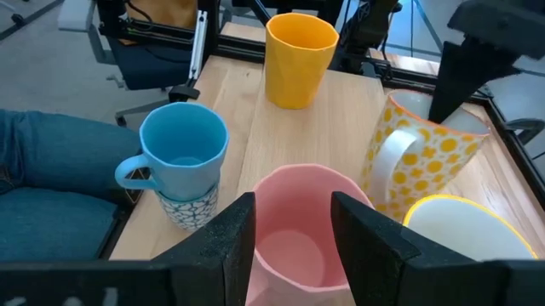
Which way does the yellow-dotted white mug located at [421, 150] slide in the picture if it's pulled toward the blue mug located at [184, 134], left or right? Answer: left
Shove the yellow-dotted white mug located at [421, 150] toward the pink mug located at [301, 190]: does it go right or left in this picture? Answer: left
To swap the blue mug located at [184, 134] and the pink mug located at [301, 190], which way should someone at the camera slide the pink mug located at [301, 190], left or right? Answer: left
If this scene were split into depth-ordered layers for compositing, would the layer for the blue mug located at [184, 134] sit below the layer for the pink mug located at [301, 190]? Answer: yes
